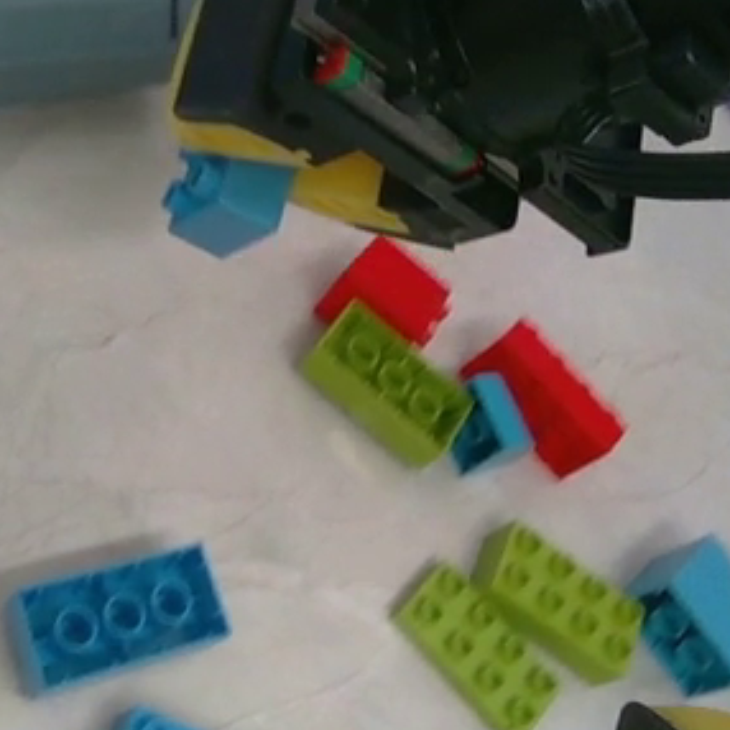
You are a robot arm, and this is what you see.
Question: If the green brick at (366, 368) should be pushed away from the green lego at (547, 595), do the fingers go on its left or right side in the camera image?
Answer: right

Question: From the camera's angle, does the green brick at (366, 368) head right if it's pushed at the green lego at (547, 595)?
Answer: yes

